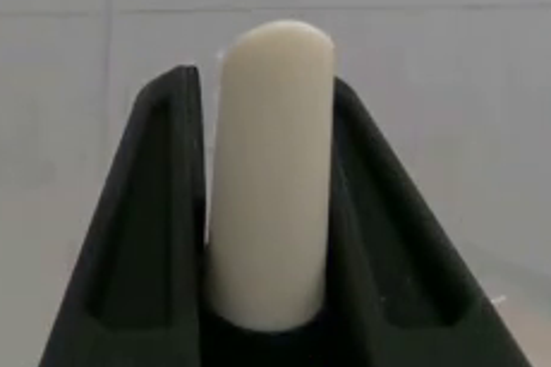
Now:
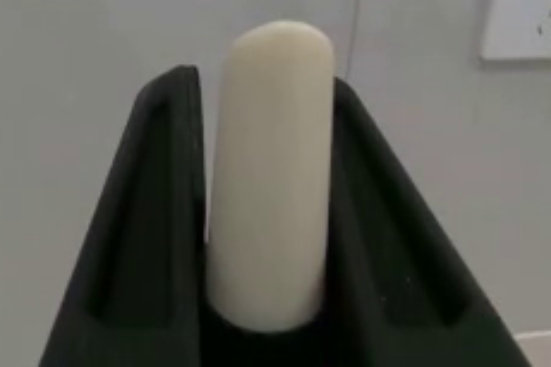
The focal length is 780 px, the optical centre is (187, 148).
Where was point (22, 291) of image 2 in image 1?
out of view
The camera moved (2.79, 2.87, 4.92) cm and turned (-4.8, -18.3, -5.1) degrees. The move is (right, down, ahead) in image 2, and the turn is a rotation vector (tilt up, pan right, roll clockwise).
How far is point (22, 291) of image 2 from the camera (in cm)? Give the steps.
Match in image 1: out of view, so can't triangulate
Depth ≈ 55.0 cm
